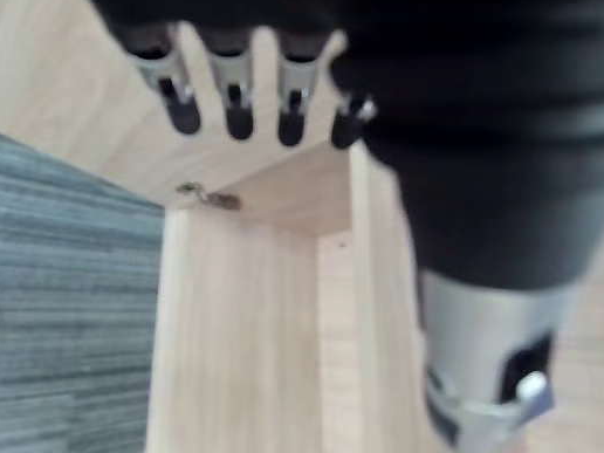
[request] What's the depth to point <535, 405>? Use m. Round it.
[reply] Around 0.08 m.
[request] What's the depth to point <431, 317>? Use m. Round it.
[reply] Around 0.08 m.
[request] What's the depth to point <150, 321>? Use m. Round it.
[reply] Around 0.61 m.
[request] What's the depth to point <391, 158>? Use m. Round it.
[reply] Around 0.06 m.
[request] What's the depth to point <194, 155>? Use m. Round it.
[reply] Around 0.41 m.
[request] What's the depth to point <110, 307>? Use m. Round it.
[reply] Around 0.57 m.
